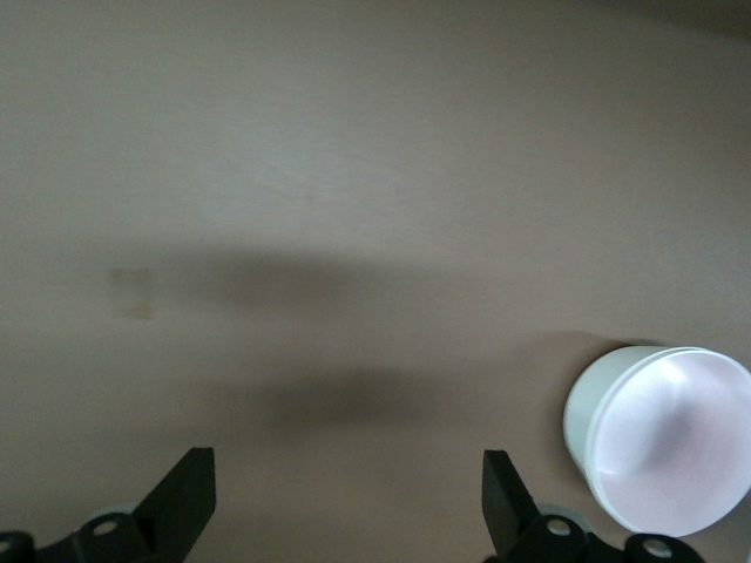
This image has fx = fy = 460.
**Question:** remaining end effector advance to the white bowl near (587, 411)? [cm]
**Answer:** Approximately 10.9 centimeters.

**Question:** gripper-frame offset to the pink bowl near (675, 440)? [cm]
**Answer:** In the gripper frame, the offset from the fingertips to the pink bowl near (675, 440) is 21.7 centimeters right, 5.8 centimeters down and 14.7 centimeters forward.

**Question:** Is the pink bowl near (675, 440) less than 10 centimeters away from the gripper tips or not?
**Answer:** Nope

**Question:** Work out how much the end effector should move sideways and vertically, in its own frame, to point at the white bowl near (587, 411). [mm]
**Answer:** It's 137 millimeters right and 23 millimeters down in the gripper's frame.

